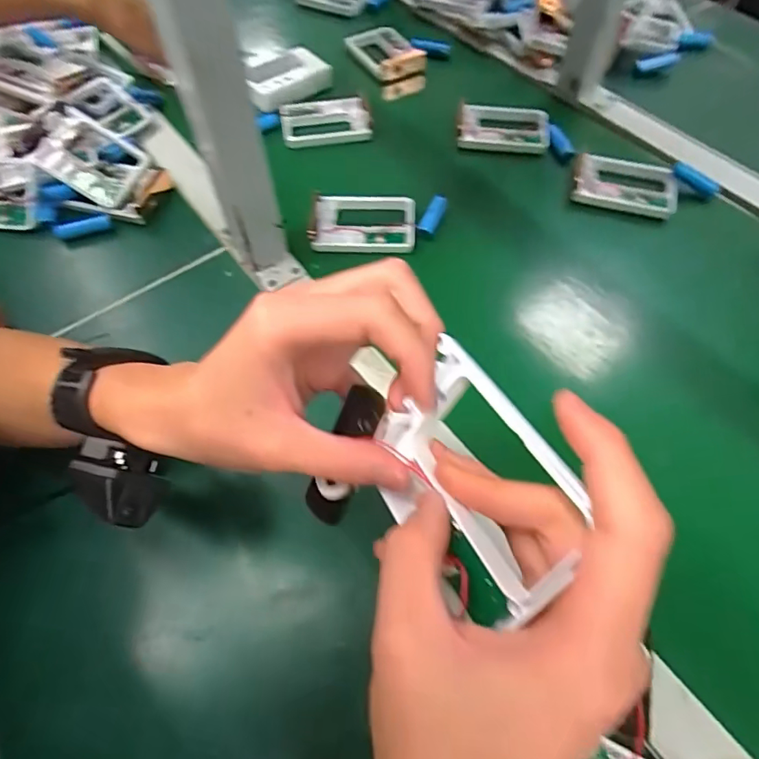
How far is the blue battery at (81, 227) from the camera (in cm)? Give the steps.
Opposite edges: (53, 234), (112, 220)
Actual span ≈ 6.0 cm
Span in pixels = √((112 - 53)² + (234 - 220)²) = 61 px
Focal length ≈ 510 px
Distance from the camera = focal length × actual span / span in pixels = 510 × 6.0 / 61 = 50.2 cm
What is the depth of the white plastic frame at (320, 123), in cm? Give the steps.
Opposite edges: (281, 129), (372, 119)
Actual span ≈ 10.4 cm
Span in pixels = √((372 - 281)² + (129 - 119)²) = 92 px
Distance from the camera = focal length × actual span / span in pixels = 510 × 10.4 / 92 = 57.7 cm
